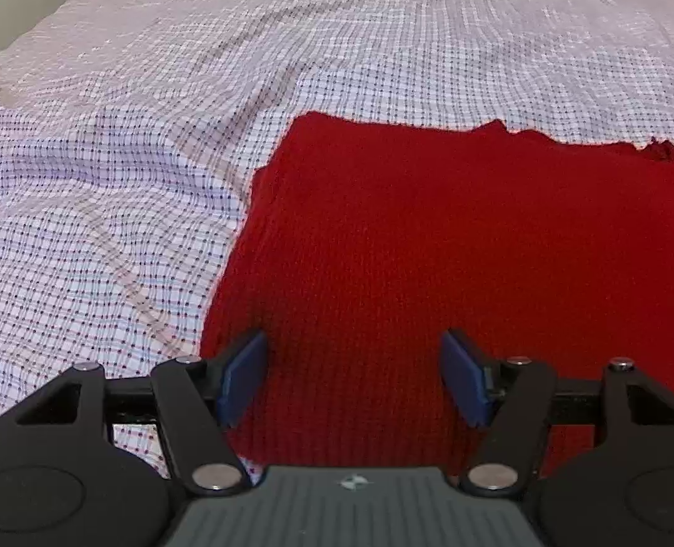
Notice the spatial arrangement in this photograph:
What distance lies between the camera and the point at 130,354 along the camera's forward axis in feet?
0.720

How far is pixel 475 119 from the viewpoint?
33.6 cm

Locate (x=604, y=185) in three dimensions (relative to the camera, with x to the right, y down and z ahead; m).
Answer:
(0.178, -0.056, 0.271)

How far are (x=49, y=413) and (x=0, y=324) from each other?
8.54 inches

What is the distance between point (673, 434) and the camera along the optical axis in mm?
62

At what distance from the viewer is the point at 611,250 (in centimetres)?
23.1

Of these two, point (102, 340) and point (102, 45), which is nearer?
point (102, 340)

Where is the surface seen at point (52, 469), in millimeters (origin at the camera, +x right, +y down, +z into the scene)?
(-44, 31, 58)

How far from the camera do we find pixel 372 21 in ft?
1.521

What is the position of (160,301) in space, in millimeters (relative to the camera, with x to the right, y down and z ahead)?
(-96, 16, 243)

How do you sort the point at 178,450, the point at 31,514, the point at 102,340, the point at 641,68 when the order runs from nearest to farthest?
1. the point at 31,514
2. the point at 178,450
3. the point at 102,340
4. the point at 641,68

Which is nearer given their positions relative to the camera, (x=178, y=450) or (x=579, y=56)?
(x=178, y=450)

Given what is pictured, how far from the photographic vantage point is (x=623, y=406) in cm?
7.6

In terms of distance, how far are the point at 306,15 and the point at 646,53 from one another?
39.7 cm

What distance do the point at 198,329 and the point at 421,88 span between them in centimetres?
26.6

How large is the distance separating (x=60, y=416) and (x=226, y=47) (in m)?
0.437

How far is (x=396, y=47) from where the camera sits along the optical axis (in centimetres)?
41.4

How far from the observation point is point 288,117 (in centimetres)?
34.0

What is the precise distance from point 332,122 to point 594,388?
0.270 meters

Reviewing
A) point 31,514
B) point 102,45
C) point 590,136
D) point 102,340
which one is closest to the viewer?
point 31,514

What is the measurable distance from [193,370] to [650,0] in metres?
0.842

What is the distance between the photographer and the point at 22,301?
246 mm

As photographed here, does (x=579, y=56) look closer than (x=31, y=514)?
No
